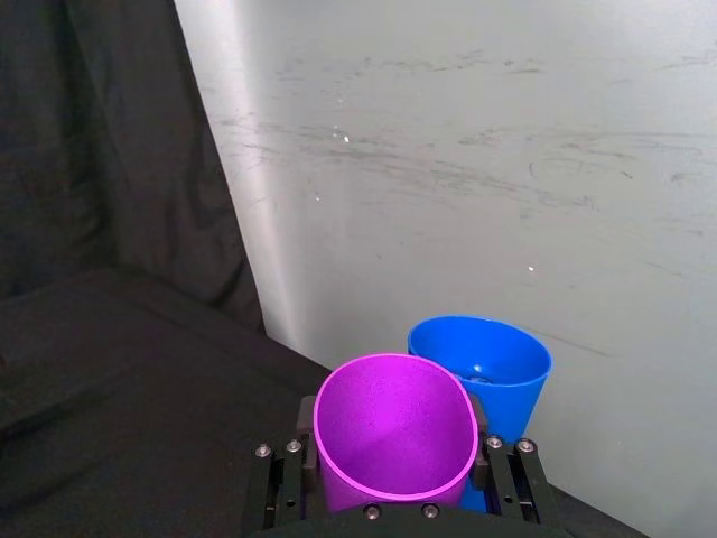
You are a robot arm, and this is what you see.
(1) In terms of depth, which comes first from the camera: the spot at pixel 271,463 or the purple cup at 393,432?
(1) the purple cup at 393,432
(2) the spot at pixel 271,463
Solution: (2) the spot at pixel 271,463
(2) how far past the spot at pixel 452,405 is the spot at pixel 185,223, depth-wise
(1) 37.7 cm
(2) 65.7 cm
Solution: (2) 65.7 cm
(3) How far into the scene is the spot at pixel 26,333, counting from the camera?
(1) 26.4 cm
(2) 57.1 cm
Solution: (2) 57.1 cm
